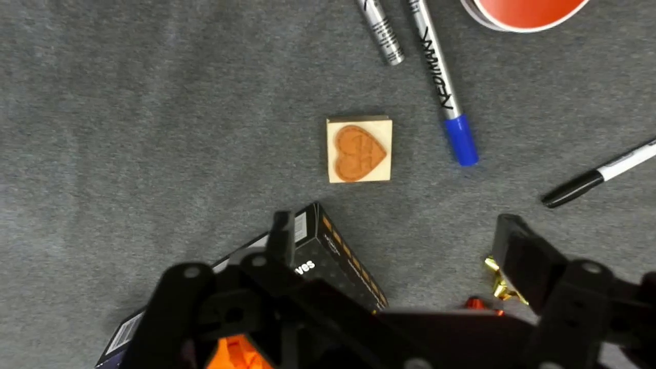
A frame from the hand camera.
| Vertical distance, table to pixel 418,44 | 0mm |
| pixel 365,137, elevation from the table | 19mm |
